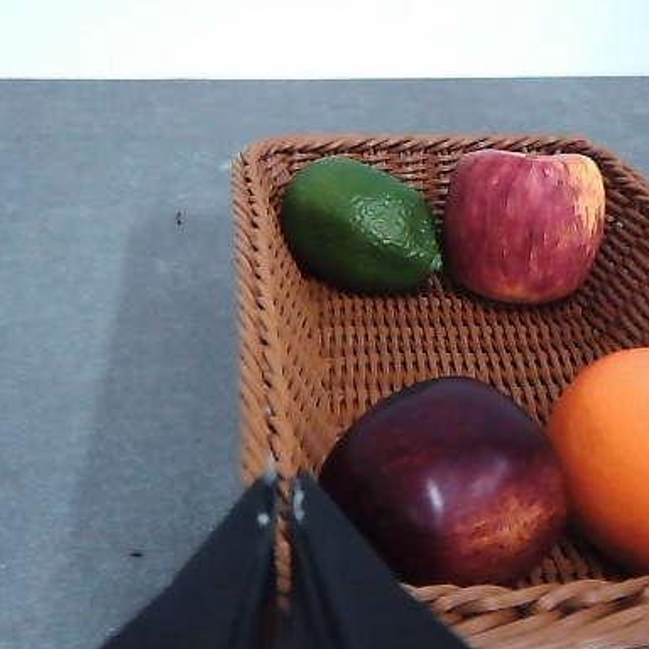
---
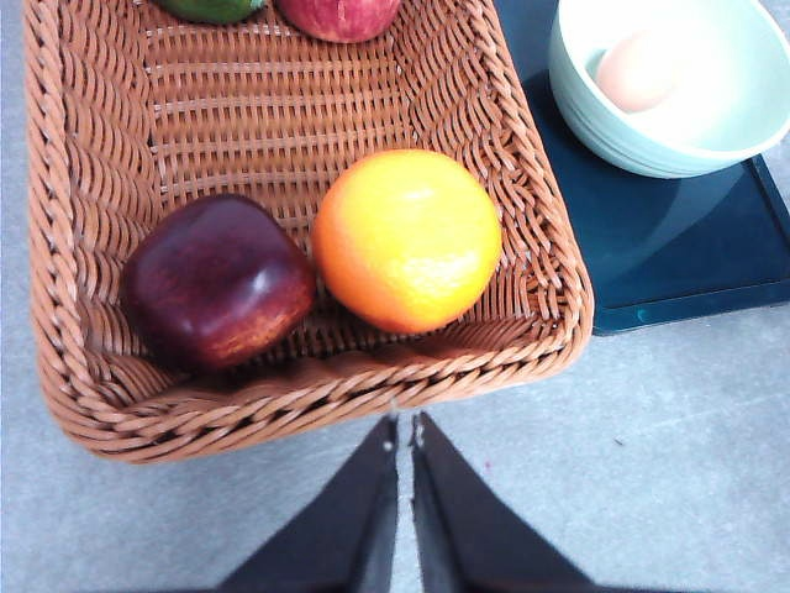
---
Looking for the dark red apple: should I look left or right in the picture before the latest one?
right
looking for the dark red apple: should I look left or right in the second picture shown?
left
